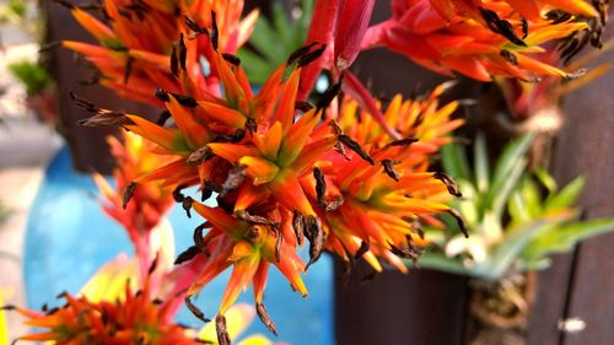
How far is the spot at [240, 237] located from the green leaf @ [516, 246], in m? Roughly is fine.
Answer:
0.42 metres
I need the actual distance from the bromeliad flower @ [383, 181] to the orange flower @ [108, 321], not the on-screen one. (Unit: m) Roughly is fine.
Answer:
0.16 metres
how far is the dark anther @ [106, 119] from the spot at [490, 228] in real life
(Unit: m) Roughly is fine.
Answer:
0.46 metres
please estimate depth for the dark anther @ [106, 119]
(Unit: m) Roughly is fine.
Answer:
0.42 metres
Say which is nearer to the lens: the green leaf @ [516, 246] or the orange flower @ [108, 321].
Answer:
The orange flower
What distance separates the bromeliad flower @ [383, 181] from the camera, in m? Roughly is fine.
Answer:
0.43 metres
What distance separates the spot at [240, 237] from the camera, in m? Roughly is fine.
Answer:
0.43 metres
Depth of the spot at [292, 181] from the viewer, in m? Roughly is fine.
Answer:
0.42 metres
